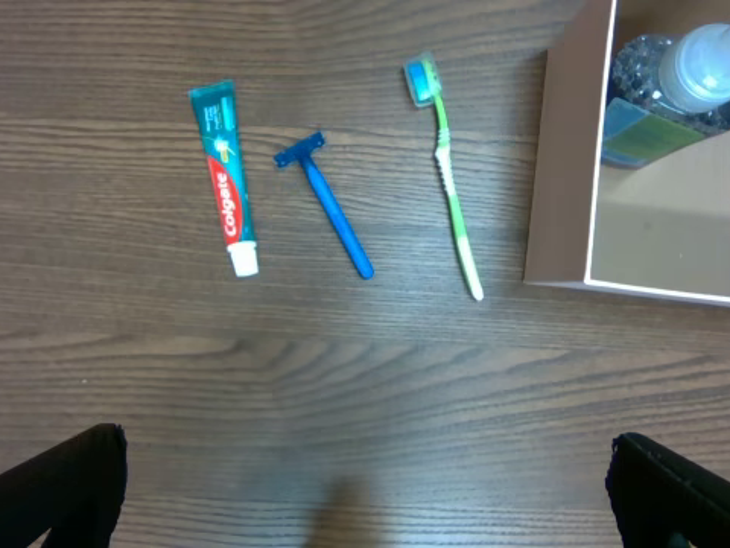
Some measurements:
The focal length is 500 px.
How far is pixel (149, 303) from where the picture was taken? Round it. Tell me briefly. Pixel (149, 303) is at a depth of 37 cm.
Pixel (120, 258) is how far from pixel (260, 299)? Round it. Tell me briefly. The estimated distance from pixel (120, 258) to pixel (260, 299) is 11 cm.
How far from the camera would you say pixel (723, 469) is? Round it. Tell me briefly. The distance from the camera to pixel (723, 469) is 37 cm.
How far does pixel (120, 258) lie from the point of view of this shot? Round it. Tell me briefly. The distance from the camera to pixel (120, 258) is 37 cm.
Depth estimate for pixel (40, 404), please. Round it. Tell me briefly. Looking through the camera, pixel (40, 404) is about 37 cm away.
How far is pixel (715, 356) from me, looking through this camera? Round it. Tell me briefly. The range from the camera to pixel (715, 356) is 37 cm.
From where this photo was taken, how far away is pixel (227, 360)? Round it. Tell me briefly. In this image, the depth of pixel (227, 360) is roughly 37 cm.
